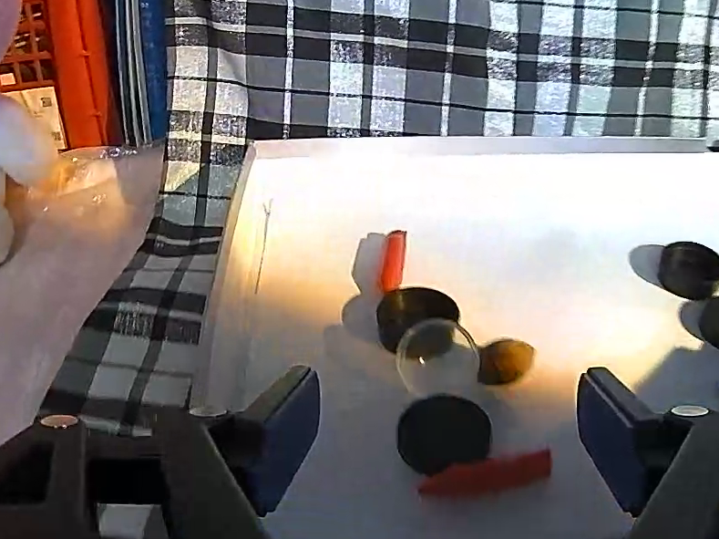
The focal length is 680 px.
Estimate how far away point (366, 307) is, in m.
0.284
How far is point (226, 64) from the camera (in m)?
0.333
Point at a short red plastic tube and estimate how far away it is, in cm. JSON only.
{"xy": [488, 472], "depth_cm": 21.0}
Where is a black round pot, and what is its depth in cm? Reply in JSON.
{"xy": [417, 316], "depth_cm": 27.0}
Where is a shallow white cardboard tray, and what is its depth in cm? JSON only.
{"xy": [311, 179], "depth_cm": 33.4}
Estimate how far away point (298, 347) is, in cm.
26.2
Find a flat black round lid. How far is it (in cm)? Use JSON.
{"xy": [445, 434], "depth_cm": 22.7}
